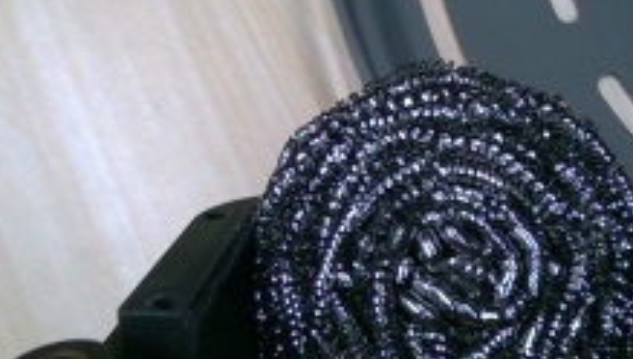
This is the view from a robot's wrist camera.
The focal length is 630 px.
* **viewer distance to pixel column 137, row 146:** 21.3 cm
* **nearer of pixel column 209, row 79 and pixel column 189, row 282:** pixel column 189, row 282
* **lens-to-pixel column 400, row 351 distance:** 7.9 cm
* **pixel column 131, row 41 z distance from camera:** 21.6 cm
* **pixel column 299, row 76 range from camera:** 20.8 cm
* **Distance (pixel column 400, row 351, pixel column 134, row 247):** 14.9 cm
* **measured distance pixel column 299, row 76 to pixel column 137, row 146:** 5.8 cm
* **depth of pixel column 134, row 247:** 21.1 cm
